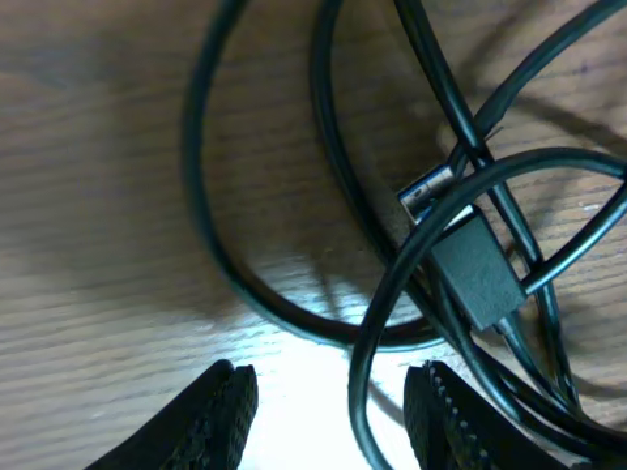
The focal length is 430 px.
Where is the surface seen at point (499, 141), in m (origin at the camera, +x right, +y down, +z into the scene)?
(0.047, -0.023, 0.104)

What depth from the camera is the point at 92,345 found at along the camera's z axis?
112mm

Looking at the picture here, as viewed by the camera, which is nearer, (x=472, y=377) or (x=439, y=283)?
(x=439, y=283)

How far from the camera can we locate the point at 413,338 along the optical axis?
116 mm

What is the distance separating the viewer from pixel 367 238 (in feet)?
0.352

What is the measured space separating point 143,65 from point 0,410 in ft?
0.321

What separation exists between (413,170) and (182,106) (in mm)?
57

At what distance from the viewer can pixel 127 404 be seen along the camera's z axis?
0.384ft

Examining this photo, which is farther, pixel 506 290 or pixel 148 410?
pixel 148 410

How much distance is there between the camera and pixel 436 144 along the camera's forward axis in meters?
0.104

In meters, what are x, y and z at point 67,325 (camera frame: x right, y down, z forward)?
(-0.063, 0.023, 0.110)

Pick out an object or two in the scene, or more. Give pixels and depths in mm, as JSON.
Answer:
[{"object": "flat black plug", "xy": [474, 263], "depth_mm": 93}]

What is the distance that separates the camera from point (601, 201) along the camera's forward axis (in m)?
0.110

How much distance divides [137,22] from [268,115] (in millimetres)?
34

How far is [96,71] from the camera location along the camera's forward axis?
0.312ft

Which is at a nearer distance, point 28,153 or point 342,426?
point 28,153

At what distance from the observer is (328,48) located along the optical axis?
96 millimetres

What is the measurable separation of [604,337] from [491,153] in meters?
0.067
